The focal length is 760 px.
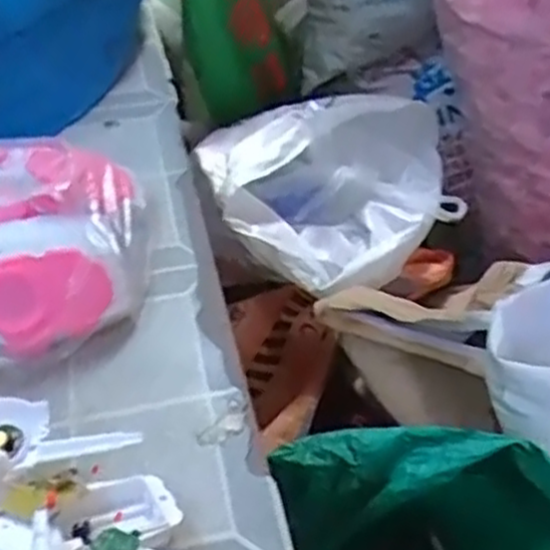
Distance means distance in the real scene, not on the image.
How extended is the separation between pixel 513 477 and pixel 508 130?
52.3 cm

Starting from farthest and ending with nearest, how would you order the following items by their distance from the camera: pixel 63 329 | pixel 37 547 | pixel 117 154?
1. pixel 117 154
2. pixel 63 329
3. pixel 37 547

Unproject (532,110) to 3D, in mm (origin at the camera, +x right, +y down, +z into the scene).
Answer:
(366, -234, 1070)

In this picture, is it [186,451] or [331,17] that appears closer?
[186,451]

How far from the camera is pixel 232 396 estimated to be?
519 mm

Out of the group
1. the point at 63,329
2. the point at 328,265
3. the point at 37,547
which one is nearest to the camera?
the point at 37,547

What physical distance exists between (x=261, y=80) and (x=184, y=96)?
0.245m

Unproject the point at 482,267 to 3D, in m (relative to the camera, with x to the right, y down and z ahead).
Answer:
(0.355, -0.013, 1.288)

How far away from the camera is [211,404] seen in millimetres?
518

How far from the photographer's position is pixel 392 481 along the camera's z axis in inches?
32.05

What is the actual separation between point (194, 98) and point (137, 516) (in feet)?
3.157

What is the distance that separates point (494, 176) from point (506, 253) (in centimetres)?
12.9

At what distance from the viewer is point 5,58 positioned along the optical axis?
0.777 metres

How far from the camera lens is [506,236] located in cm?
123.3

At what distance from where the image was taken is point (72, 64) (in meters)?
0.800

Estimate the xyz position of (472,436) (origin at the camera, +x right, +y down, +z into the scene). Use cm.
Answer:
(20.6, 16.9, 78.4)

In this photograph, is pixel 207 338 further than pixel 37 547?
Yes

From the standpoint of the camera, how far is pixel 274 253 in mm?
1028

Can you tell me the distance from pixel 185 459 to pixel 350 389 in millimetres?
596

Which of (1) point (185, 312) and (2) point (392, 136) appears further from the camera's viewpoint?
(2) point (392, 136)

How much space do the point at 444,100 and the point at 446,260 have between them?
41.0 centimetres

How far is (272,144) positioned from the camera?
1.097 meters

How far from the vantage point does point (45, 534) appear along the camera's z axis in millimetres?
388
